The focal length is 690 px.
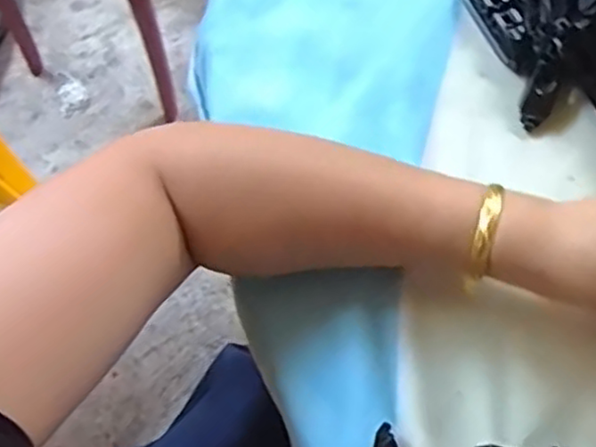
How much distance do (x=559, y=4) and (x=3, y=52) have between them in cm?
150.5

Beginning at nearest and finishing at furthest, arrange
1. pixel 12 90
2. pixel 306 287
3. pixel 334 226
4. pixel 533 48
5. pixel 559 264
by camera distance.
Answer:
pixel 559 264
pixel 334 226
pixel 306 287
pixel 533 48
pixel 12 90

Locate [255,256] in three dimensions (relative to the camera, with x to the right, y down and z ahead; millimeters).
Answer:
(-21, 17, 355)

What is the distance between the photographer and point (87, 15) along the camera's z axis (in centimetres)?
167.7

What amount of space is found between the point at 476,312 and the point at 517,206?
7.0cm

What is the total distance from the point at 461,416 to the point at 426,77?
0.678 ft

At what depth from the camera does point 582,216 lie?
0.984 ft

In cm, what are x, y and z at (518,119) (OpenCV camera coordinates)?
(13.3, -6.3, 40.5)

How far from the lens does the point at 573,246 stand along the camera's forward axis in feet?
0.961

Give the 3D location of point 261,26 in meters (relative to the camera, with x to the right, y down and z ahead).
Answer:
(-0.023, -0.129, 0.452)

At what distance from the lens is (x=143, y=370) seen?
4.107ft

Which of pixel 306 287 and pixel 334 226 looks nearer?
pixel 334 226

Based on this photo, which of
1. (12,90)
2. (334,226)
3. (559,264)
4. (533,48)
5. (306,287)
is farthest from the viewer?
(12,90)

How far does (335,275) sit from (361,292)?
0.016 m

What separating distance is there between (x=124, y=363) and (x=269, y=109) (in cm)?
91.0

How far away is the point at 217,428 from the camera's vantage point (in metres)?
0.448

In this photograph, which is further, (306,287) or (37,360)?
(306,287)

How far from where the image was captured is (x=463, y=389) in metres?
0.342

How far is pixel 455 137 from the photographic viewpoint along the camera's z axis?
1.325 ft

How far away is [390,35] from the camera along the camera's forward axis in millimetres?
438

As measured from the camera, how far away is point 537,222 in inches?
11.97

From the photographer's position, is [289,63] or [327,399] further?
[289,63]

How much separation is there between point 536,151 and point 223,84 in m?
0.200
